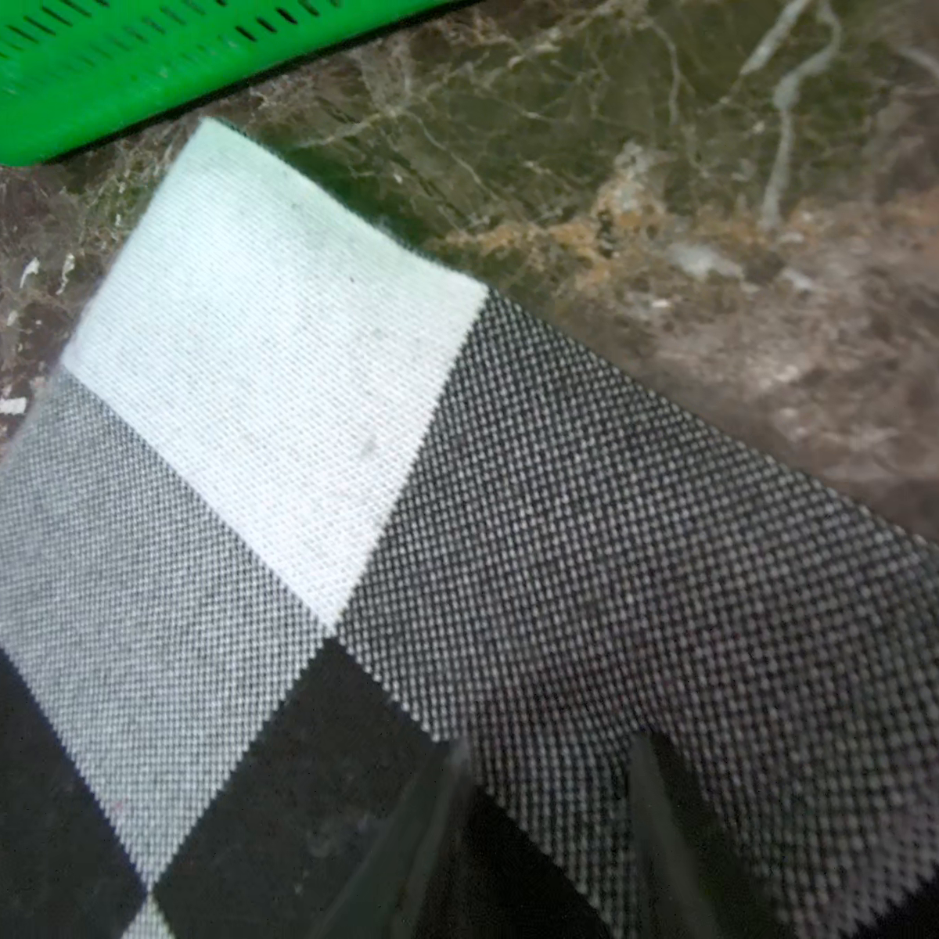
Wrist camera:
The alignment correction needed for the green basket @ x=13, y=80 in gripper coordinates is 159 millimeters to the left and 115 millimeters up.
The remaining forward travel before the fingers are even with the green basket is 124 millimeters.
